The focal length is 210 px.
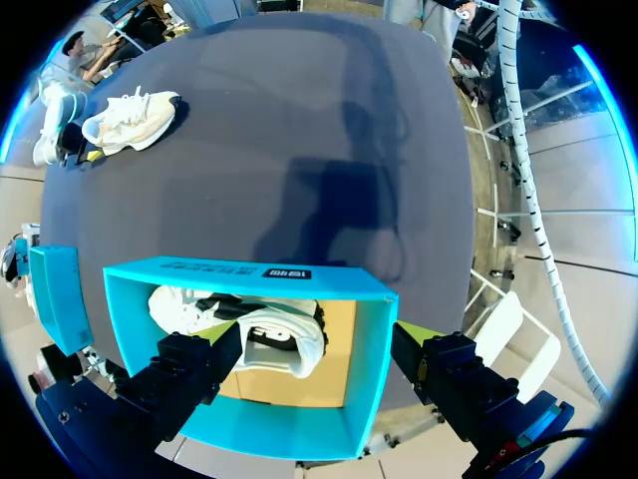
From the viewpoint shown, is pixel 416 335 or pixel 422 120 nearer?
pixel 416 335

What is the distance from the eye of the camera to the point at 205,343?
69mm

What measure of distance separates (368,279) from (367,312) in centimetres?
5.7

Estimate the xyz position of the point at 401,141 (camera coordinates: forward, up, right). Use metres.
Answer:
(0.319, 0.180, 0.147)

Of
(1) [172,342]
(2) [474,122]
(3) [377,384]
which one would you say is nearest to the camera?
(1) [172,342]

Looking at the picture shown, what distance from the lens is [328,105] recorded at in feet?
1.019

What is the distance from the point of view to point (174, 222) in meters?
0.311

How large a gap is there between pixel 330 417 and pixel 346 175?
44.3 cm

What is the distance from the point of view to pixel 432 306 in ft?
1.107

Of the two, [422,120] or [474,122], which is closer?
[422,120]

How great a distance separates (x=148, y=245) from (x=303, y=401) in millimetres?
429

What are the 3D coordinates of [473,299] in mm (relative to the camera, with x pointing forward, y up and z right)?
(1019, -347, 965)

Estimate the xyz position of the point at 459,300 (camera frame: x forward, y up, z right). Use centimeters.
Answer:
(34.0, -11.3, 28.1)

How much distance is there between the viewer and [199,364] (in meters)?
0.059

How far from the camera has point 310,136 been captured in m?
0.313

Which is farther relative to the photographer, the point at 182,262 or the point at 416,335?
the point at 182,262

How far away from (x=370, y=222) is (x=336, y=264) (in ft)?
0.281

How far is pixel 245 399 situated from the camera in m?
0.326

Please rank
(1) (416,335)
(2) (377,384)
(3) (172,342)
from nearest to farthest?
(3) (172,342) < (1) (416,335) < (2) (377,384)

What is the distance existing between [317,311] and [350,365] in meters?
0.127

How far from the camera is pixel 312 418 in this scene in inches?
11.82

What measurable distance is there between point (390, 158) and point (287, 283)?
10.41 inches

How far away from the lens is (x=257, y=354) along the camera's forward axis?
0.250 m
